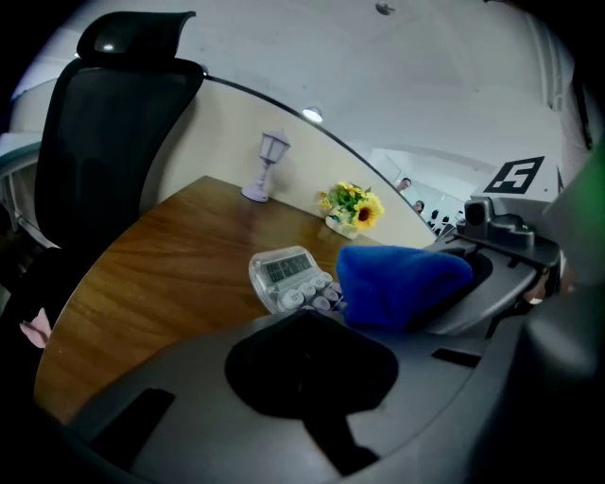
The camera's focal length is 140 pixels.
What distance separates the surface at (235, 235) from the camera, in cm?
20.1 centimetres
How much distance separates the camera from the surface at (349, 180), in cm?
49.4 centimetres
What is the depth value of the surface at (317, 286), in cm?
14.8 centimetres
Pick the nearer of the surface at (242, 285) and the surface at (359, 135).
the surface at (242, 285)
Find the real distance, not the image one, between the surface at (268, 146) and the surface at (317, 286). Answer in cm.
32.8 centimetres
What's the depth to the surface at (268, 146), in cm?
30.1 centimetres
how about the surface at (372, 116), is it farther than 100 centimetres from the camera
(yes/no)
yes
